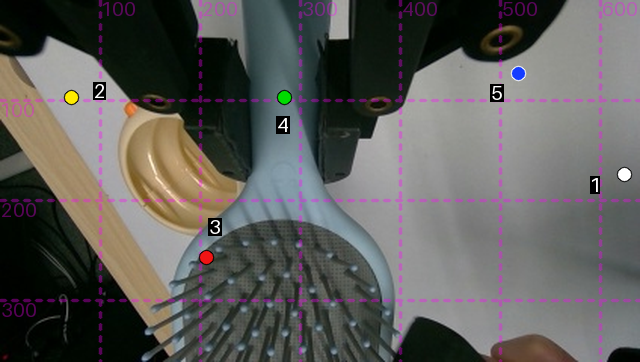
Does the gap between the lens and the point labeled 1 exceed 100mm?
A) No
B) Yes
B)
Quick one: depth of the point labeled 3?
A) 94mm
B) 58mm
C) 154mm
A)
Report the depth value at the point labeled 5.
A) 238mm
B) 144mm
A)
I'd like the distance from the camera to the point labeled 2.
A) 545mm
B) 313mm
B)
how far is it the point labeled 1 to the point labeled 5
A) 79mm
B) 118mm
B)
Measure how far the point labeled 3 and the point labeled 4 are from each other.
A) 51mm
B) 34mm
A)
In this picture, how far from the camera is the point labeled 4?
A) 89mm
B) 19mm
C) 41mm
A)
